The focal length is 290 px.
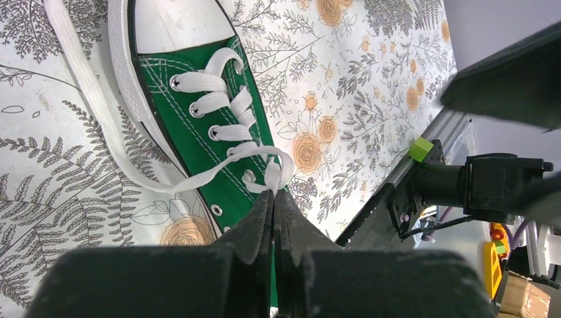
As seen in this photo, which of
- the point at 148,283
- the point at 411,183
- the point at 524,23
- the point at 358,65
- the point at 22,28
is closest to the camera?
the point at 148,283

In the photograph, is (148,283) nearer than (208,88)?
Yes

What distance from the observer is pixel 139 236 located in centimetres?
19.0

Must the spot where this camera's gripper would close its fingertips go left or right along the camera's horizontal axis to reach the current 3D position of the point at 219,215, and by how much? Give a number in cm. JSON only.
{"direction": "left", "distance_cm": 3.9}

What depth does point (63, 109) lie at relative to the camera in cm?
16.3

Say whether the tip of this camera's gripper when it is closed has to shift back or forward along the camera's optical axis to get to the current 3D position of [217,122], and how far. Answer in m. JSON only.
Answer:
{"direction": "forward", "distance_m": 0.025}

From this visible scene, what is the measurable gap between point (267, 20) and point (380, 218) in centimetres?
28.2

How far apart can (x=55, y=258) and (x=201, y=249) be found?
0.180m

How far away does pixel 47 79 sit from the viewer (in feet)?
0.520

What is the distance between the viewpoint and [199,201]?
0.217 m

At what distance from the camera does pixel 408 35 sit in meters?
0.452

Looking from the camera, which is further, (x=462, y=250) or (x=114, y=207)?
(x=462, y=250)

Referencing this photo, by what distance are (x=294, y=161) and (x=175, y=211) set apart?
12.5 centimetres

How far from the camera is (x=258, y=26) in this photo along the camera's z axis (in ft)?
0.841

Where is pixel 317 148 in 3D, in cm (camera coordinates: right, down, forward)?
(3.8, -1.4, 30.7)

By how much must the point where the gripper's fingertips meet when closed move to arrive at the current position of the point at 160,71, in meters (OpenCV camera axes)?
(-0.066, -0.070, 0.011)

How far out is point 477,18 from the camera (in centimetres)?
55.2

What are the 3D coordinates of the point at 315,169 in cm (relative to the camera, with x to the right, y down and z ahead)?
(3.6, 0.8, 30.5)

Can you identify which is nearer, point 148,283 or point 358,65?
point 148,283

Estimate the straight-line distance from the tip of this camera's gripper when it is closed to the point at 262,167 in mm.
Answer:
33

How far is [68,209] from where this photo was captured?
6.46 inches

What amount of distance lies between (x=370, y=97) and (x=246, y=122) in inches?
9.69

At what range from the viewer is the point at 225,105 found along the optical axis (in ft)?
0.557

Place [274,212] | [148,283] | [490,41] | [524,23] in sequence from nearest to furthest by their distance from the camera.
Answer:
[148,283] < [274,212] < [524,23] < [490,41]

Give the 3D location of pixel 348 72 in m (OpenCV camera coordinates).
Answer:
(0.081, -0.109, 0.345)

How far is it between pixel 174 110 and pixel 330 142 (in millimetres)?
195

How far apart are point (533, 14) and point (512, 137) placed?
0.248m
